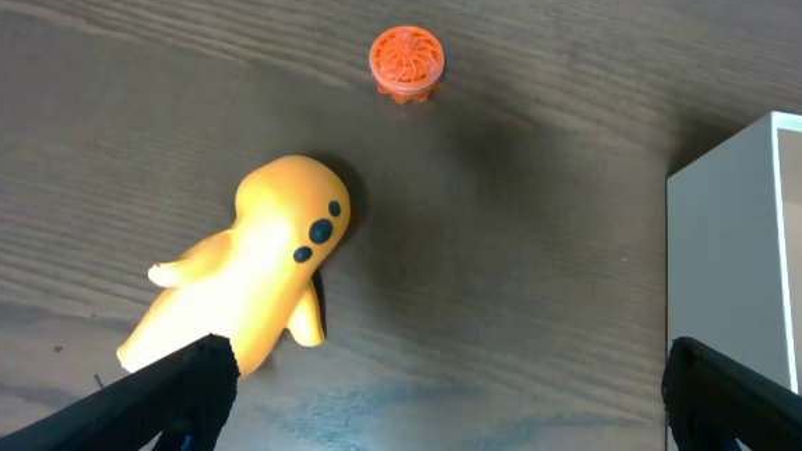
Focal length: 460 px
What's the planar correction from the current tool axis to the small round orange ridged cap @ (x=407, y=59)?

Go 2.5 centimetres to the left and 2.2 centimetres up.

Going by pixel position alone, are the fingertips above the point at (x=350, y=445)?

Yes.

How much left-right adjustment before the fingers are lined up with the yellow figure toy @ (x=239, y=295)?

Probably 10.0 centimetres to the left.

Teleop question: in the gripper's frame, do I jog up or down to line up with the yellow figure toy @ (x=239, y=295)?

For pointing at the yellow figure toy @ (x=239, y=295), the required vertical shift in gripper coordinates is down.

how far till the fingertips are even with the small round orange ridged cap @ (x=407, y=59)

25.2 centimetres or so.

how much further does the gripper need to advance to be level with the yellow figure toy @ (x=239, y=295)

About 10.9 centimetres.

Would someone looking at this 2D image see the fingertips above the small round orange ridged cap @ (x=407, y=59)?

No.

